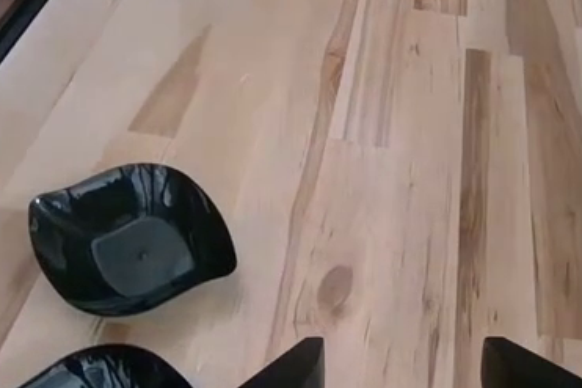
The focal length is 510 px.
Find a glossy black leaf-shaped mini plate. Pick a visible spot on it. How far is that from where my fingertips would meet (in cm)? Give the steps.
Where the fingertips would meet: pixel (412, 355), depth ≈ 10.9 cm
Glossy black leaf-shaped mini plate: pixel (127, 230), depth ≈ 27.8 cm
Ahead = object depth - fingertip depth = 27.8 - 10.9 = 16.9 cm
Right of the fingertips ≈ -13.9 cm
Down from the fingertips ≈ -4.0 cm
Distance = sqrt(ahead^2 + right^2 + down^2) = sqrt(16.9^2 + (-13.9)^2 + (-4.0)^2) = 22.2 cm
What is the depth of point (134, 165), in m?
0.270
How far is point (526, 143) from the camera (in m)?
0.341
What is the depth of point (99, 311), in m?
0.234
